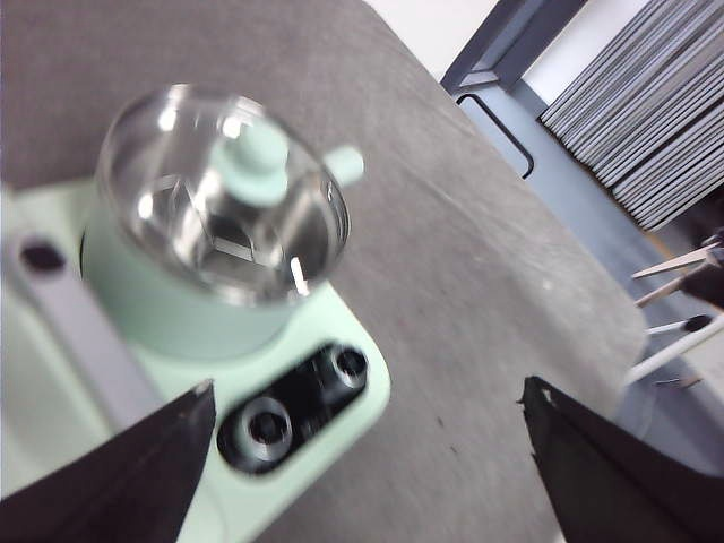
The Euclidean distance from the spot at (x=570, y=378) to the steamer located at (x=158, y=304) measures 52.2 centimeters.
The depth at the steamer located at (x=158, y=304) is 29.5 centimeters.
The distance from the camera to the spot at (x=10, y=287) comes out to 27.3 centimeters.
For the spot at (x=309, y=45) versus the spot at (x=570, y=378), closer to the camera is the spot at (x=570, y=378).
Seen from the camera, the spot at (x=637, y=513) lies at a depth of 7.8 centimeters.
From the lens, the spot at (x=369, y=65) is about 82.7 centimeters away.
The estimated depth of the spot at (x=122, y=292) from the camera is 30.2 centimeters.
The distance from the spot at (x=369, y=65) to the spot at (x=10, y=287) is 67.8 centimeters.
